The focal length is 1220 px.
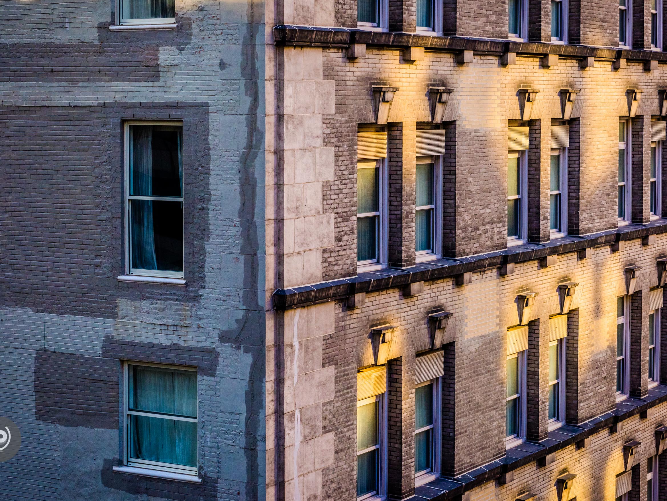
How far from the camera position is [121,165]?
60.2 feet

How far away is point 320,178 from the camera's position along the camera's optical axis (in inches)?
721

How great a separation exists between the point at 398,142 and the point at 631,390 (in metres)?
11.7

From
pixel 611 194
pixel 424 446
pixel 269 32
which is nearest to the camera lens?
pixel 269 32

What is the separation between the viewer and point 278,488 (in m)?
17.8

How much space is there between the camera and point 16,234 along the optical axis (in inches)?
752

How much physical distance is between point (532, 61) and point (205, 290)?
9194 mm

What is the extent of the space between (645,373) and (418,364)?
987cm

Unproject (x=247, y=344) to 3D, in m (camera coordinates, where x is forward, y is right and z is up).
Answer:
(17.50, -1.23, -1.35)

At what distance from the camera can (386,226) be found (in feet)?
66.7

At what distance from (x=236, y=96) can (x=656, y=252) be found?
49.6 feet

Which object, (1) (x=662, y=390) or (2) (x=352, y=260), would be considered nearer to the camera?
(2) (x=352, y=260)

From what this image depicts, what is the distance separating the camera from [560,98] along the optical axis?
24.7 meters

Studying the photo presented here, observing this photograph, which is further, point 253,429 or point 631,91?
point 631,91

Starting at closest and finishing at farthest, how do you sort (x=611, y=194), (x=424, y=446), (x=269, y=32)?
(x=269, y=32) < (x=424, y=446) < (x=611, y=194)

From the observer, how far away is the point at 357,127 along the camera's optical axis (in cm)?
1945

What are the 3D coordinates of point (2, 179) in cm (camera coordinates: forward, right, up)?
(1919, -521, 112)

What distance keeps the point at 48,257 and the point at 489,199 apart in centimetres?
827

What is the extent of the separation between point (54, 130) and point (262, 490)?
633cm

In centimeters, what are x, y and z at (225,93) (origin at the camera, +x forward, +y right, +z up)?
(1738, -154, 224)

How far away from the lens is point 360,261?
65.5 ft

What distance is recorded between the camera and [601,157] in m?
26.4
